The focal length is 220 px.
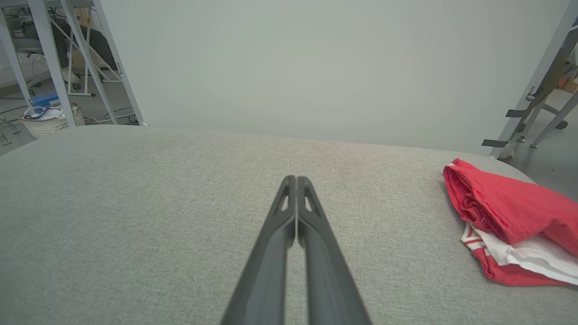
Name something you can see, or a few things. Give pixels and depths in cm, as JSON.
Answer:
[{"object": "garment", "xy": [510, 212], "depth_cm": 23.0}]

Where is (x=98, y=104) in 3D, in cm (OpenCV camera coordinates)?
(-161.0, -48.5, 183.7)

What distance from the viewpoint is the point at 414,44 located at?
0.53 metres

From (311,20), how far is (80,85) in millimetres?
2820

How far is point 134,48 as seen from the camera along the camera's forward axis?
2.233 feet

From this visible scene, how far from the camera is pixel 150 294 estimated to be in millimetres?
205

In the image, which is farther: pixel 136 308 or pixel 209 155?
pixel 209 155

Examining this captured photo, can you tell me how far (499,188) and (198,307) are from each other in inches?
14.59

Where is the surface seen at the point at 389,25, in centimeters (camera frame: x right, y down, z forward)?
(24.1, -32.2, 51.4)

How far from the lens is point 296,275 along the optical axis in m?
0.22

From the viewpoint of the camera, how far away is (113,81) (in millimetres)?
2451

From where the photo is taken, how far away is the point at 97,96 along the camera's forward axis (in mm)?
2011

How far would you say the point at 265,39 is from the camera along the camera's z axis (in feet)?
1.92

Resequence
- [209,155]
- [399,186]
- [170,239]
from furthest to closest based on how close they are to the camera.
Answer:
[209,155] > [399,186] > [170,239]

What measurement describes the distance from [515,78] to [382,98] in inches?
12.40

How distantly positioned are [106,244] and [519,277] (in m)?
0.44

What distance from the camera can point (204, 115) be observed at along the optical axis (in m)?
0.76

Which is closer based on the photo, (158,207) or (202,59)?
(158,207)
